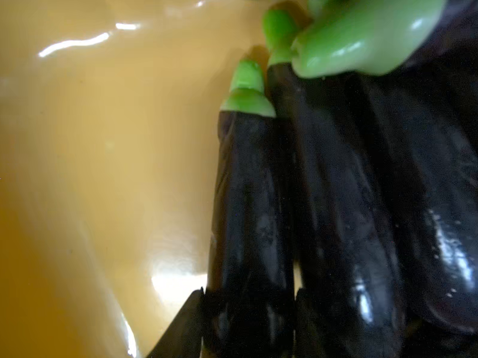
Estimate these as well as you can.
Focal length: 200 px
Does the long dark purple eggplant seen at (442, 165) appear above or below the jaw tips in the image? The long dark purple eggplant seen at (442, 165) appears above the jaw tips in the image.
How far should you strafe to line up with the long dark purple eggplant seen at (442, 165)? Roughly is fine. Something like 6 centimetres right.
